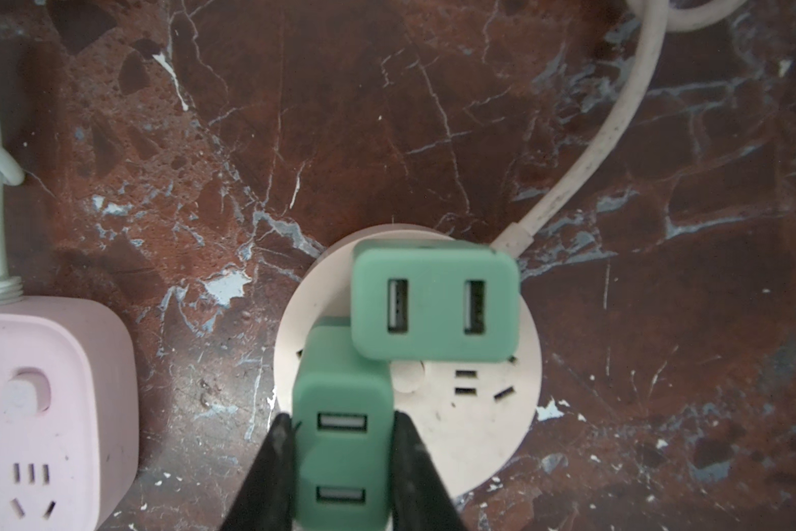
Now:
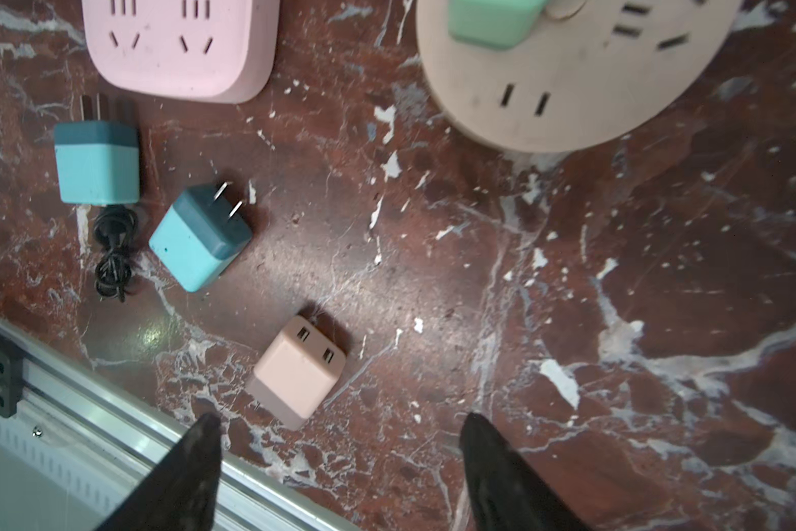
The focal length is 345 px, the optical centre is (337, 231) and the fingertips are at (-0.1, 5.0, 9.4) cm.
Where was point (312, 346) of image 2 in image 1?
out of view
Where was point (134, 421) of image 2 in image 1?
out of view
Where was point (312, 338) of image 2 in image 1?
out of view
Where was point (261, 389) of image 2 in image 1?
out of view
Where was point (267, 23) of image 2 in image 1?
[124, 453]
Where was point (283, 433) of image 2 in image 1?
out of view
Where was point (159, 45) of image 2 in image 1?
out of view
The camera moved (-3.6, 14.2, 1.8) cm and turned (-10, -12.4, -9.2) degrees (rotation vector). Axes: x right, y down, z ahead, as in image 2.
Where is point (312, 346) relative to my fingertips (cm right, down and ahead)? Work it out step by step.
Match in image 1: out of view, so can't triangulate
Depth by eye ~ 19.4 cm
Right of the camera ~ -1.4 cm
Down from the camera ~ 6.0 cm
From the fingertips = (right, down, depth) - fingertips = (-1.4, 6.0, 19.4) - (-0.1, 5.0, 9.4) = (-1.3, 1.0, 10.0) cm
Is that point where the fingertips would close? no
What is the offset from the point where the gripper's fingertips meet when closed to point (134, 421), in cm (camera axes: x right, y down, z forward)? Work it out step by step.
Match in image 1: out of view, so can't triangulate
Depth by eye ~ 27.7 cm
Right of the camera ~ -16.3 cm
Down from the camera ~ 14.2 cm
From the fingertips = (right, down, depth) - fingertips = (-16.3, 14.2, 27.7) - (-0.1, 5.0, 9.4) = (-16.2, 9.2, 18.3) cm
Is that point where the fingertips would close? no
